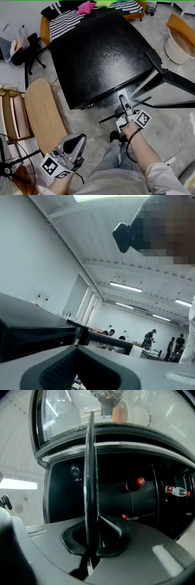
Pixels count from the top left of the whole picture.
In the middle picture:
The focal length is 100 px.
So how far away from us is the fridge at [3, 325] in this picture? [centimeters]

9.6 centimeters

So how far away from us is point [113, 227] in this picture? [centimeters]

185.7 centimeters

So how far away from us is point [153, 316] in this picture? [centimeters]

519.8 centimeters

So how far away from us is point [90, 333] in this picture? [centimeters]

40.8 centimeters

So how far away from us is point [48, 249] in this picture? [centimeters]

211.3 centimeters

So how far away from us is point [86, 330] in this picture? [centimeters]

41.5 centimeters

